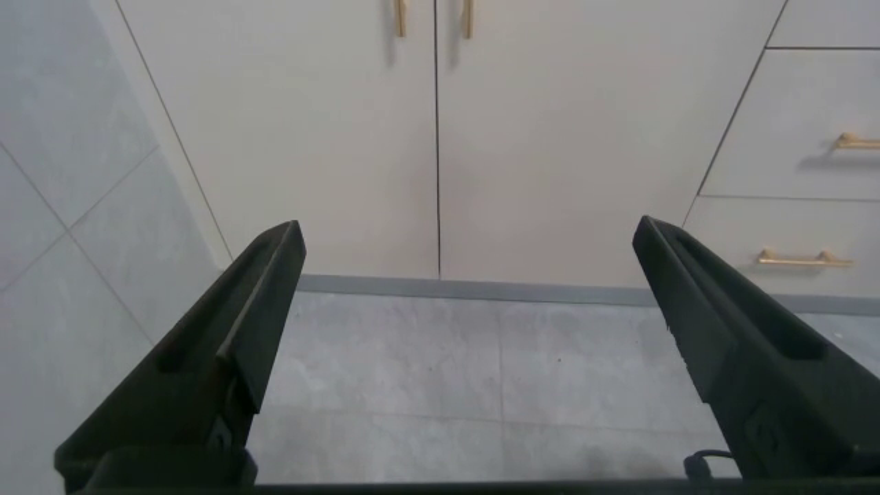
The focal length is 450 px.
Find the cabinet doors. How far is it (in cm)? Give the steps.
Location: (578, 139)
Endpoints: (440, 143), (717, 143)
Apparent size = 717 - 440 = 277 px
Real size ≈ 40.1 cm
Distance from the camera = focal length · real size / apparent size = 450 · 40.1 / 277 = 65.1 cm
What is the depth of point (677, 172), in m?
0.676
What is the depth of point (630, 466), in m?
0.725
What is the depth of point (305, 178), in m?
0.727
